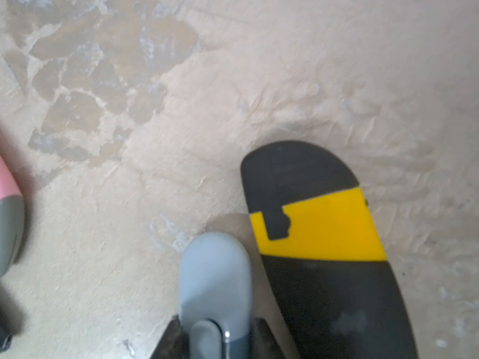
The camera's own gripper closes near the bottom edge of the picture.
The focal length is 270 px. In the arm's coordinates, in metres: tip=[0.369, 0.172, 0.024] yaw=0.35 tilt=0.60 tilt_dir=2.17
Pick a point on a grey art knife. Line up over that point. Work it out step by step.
Grey art knife: at (215, 277)
Going straight down, the gripper lands at: (219, 340)
Gap right in the image ≈ 0.001 m
Gap up in the image ≈ 0.022 m
Image right, in the arm's axes = (cos(yaw), sin(yaw)) = (cos(0.35), sin(0.35)) = (0.939, 0.343)
Image up, in the arm's axes = (-sin(yaw), cos(yaw)) = (-0.343, 0.939)
Move = gap right × image right + gap up × image up = 0.001 × (0.939, 0.343) + 0.022 × (-0.343, 0.939) = (-0.007, 0.021) m
New position = tip + move = (0.369, 0.172) + (-0.007, 0.021) = (0.362, 0.193) m
Length of the move = √((-0.007)² + 0.021²) = 0.022 m
Lined up before the move (within 0.02 m)? 0.022 ≥ 0.02, so no
